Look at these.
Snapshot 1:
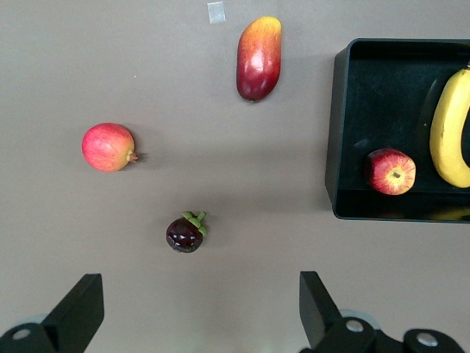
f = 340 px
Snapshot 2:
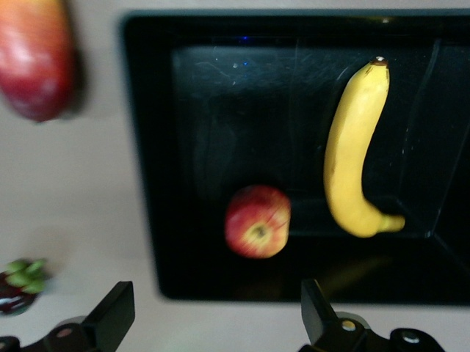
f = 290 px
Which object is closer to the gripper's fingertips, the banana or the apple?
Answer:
apple
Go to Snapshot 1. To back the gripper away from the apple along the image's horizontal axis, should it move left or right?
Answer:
left
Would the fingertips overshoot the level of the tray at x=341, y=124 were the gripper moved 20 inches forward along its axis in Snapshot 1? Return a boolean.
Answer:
true
